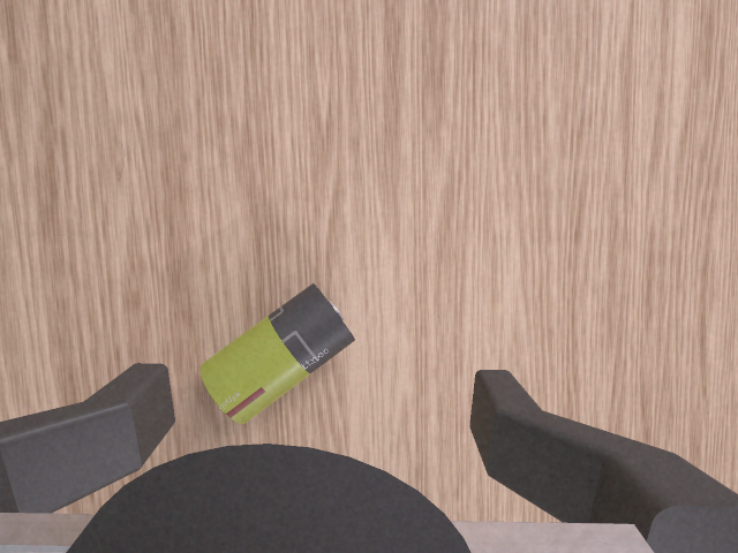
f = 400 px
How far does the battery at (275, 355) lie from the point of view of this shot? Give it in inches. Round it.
7 inches.
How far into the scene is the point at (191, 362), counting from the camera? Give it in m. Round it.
0.19 metres.
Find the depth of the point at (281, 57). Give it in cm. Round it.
19 centimetres.
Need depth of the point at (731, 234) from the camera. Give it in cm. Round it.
26 centimetres.
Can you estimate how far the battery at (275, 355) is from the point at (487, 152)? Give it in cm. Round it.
15 centimetres.
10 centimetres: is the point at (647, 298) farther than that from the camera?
Yep.
